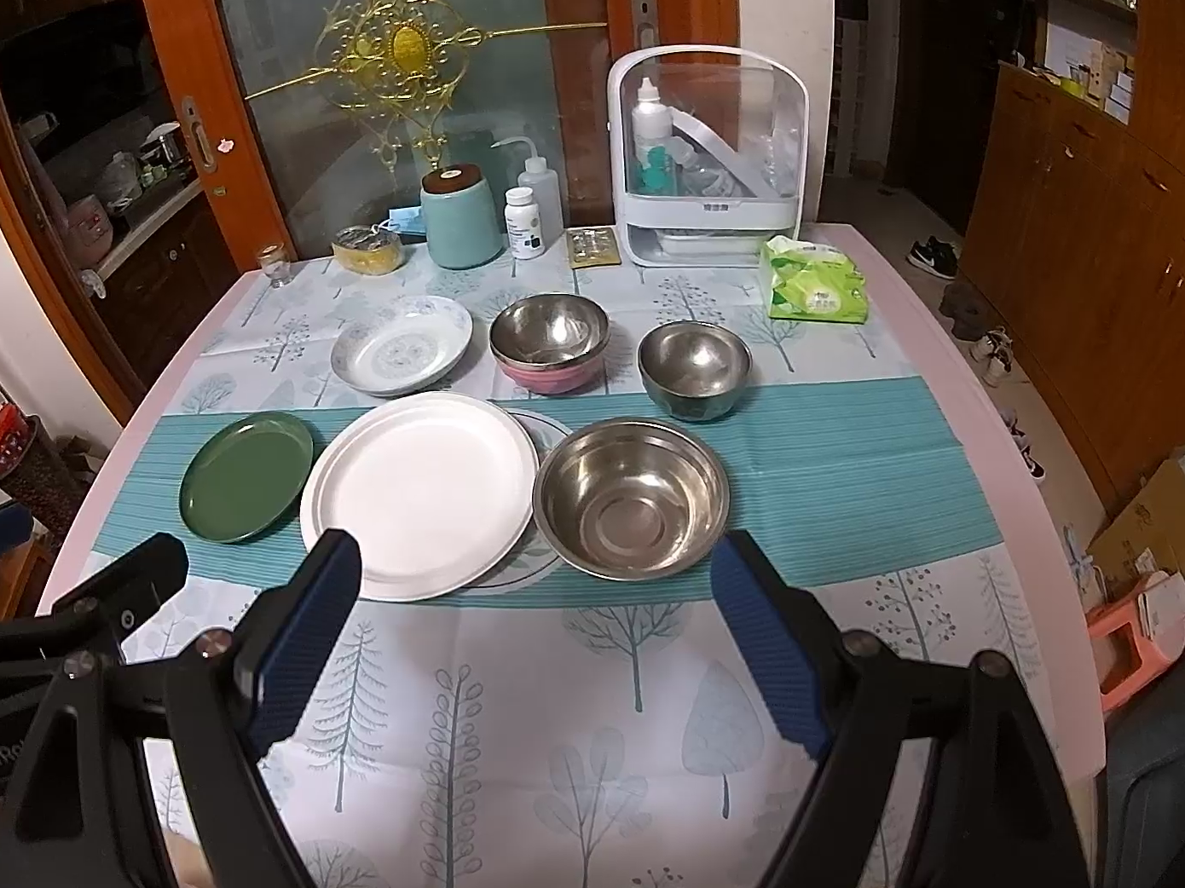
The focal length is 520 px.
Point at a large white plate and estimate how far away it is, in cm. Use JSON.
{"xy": [427, 481], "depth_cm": 47.9}
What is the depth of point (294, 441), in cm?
52.3
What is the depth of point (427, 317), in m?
0.659
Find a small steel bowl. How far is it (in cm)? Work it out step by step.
Position in the image: (696, 366)
Edges: (640, 371), (749, 371)
Apparent size = 749 − 640 = 109 px
True size ≈ 10.5 cm
Depth = focal length × true size ÷ apparent size = 520 × 10.5 ÷ 109 = 50.1 cm
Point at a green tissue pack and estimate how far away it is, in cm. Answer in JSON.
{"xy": [815, 281], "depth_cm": 55.4}
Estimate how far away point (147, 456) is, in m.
0.549
